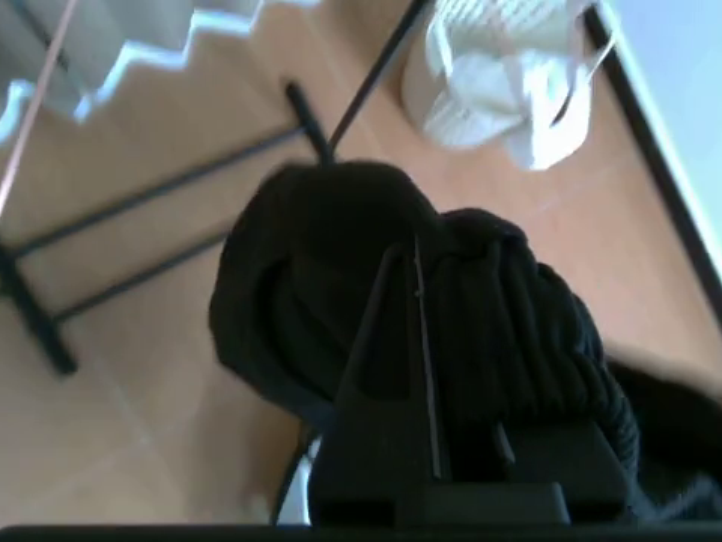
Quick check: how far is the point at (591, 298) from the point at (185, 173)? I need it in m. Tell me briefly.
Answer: Looks like 1.18 m.
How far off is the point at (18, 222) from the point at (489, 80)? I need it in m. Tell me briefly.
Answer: Estimated: 1.13 m.
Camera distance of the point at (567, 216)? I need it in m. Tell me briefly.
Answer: The camera is 1.44 m from the point at (567, 216).
